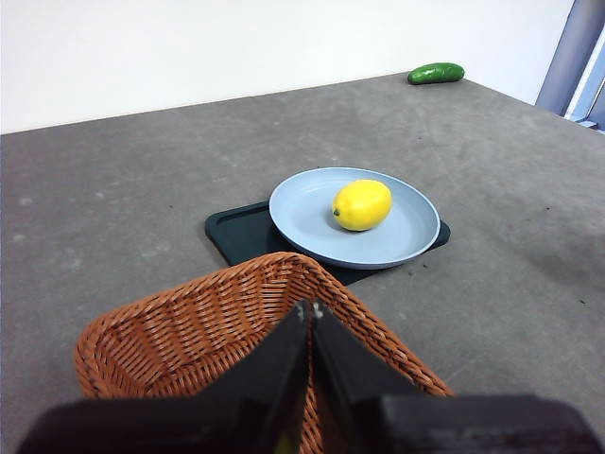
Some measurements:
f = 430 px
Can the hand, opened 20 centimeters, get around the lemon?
yes

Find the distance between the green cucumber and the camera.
99.3 centimeters

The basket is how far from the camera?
34.3 centimeters

